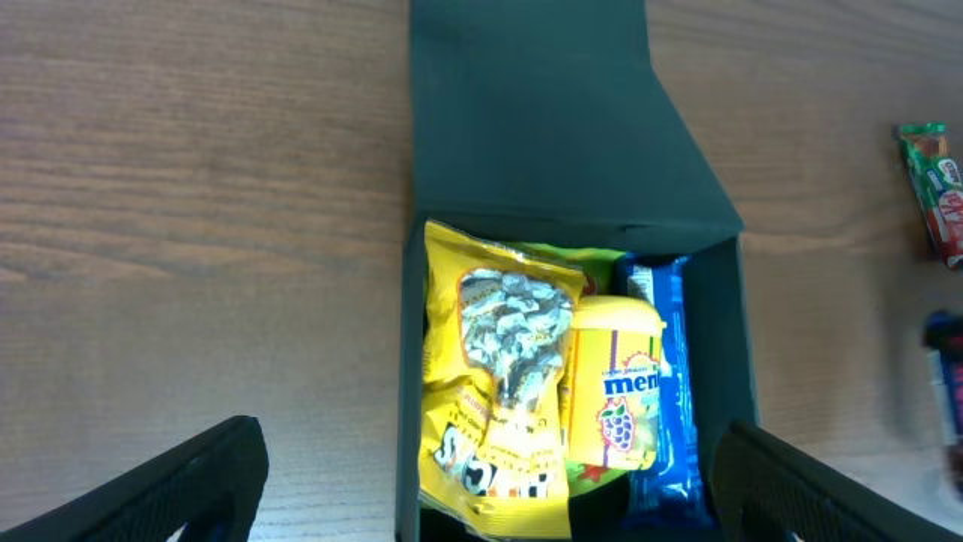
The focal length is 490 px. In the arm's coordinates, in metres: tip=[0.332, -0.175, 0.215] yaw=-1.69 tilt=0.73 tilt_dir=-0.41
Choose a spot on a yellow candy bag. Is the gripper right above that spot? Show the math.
Yellow candy bag: at (503, 295)
Where the gripper would land: (398, 408)
Error right in the picture ≈ 0.047 m
Error up in the picture ≈ 0.059 m
Picture right, in the arm's axes = (cos(yaw), sin(yaw)) = (cos(-1.69), sin(-1.69)) = (-0.119, -0.993)
Picture up, in the arm's axes = (-sin(yaw), cos(yaw)) = (0.993, -0.119)
Move = error right × picture right + error up × picture up = 0.047 × (-0.119, -0.993) + 0.059 × (0.993, -0.119) = (0.053, -0.054) m
Target = tip + move = (0.332, -0.175) + (0.053, -0.054) = (0.385, -0.229) m
Distance to move = √(0.053² + (-0.054)²) = 0.076 m
Lined up (within 0.02 m)? 0.076 ≥ 0.02, so no
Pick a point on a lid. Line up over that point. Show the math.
Lid: at (552, 140)
Where the gripper would land: (398, 408)
Error right in the picture ≈ 0.085 m
Error up in the picture ≈ 0.162 m
Picture right, in the arm's axes = (cos(yaw), sin(yaw)) = (cos(-1.69), sin(-1.69)) = (-0.119, -0.993)
Picture up, in the arm's axes = (-sin(yaw), cos(yaw)) = (0.993, -0.119)
Move = error right × picture right + error up × picture up = 0.085 × (-0.119, -0.993) + 0.162 × (0.993, -0.119) = (0.151, -0.104) m
Target = tip + move = (0.332, -0.175) + (0.151, -0.104) = (0.483, -0.279) m
Distance to move = √(0.151² + (-0.104)²) = 0.183 m
Lined up to begin with (within 0.02 m)? 0.183 ≥ 0.02, so no
